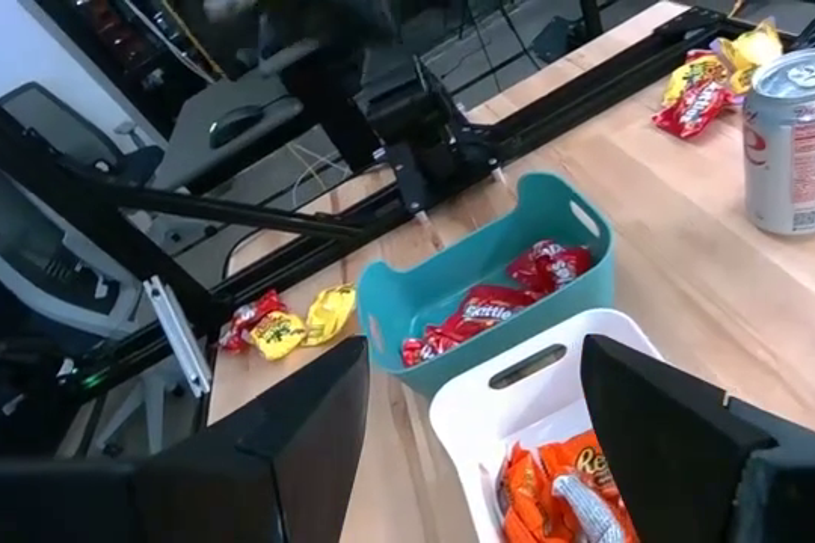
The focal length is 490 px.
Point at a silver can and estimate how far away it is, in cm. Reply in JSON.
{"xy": [808, 92], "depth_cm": 29.9}
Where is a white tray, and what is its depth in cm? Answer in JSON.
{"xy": [533, 414], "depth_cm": 35.2}
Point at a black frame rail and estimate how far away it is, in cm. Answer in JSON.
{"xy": [86, 202], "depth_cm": 51.4}
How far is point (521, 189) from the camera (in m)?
0.451
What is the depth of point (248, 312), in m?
0.571
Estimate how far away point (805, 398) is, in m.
0.298
